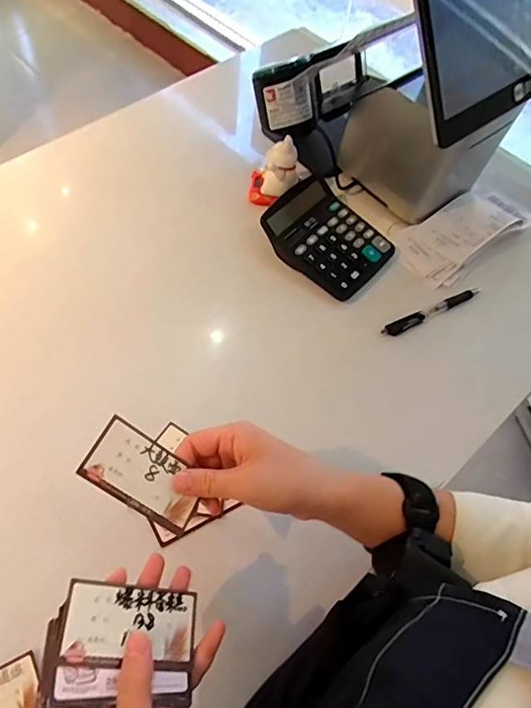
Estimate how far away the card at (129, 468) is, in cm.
33.2
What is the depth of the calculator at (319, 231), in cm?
56.5
